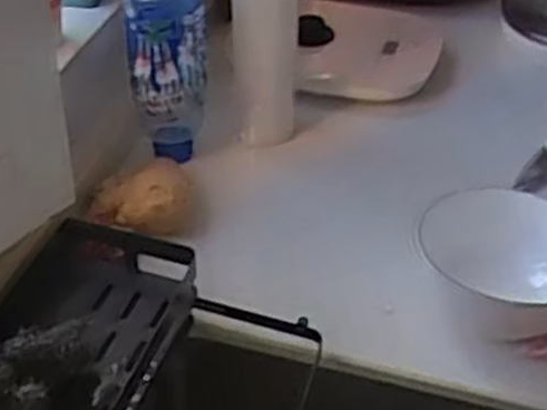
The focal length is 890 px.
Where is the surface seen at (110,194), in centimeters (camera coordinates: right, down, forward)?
(-14.3, -0.9, 77.1)

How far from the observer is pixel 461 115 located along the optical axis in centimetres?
93.2

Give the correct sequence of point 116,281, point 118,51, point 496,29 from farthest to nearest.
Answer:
point 496,29
point 118,51
point 116,281

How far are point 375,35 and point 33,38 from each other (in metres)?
0.389

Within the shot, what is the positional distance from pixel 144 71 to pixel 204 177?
0.107 metres

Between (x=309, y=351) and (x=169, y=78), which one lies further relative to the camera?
(x=169, y=78)

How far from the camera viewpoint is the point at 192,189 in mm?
759

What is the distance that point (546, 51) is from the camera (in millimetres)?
1002

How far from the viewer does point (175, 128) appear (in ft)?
2.673

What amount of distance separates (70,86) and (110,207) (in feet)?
0.572

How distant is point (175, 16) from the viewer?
731 millimetres

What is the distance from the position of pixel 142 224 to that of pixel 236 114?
20.1 centimetres

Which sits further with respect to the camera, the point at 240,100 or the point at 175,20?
the point at 240,100

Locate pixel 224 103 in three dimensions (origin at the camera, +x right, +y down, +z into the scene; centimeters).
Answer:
(-5.1, -10.6, 92.2)

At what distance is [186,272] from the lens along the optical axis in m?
0.663

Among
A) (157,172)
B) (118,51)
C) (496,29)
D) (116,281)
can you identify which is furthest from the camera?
(496,29)

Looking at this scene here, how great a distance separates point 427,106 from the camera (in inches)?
37.34

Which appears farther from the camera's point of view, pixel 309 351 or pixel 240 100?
pixel 240 100

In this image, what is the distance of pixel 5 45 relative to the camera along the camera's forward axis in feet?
2.560

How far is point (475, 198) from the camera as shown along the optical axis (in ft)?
2.325

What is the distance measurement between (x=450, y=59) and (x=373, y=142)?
0.171 meters

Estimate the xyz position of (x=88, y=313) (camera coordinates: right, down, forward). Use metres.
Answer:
(-0.135, 0.080, 0.648)

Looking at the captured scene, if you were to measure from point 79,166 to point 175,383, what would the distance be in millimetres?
206
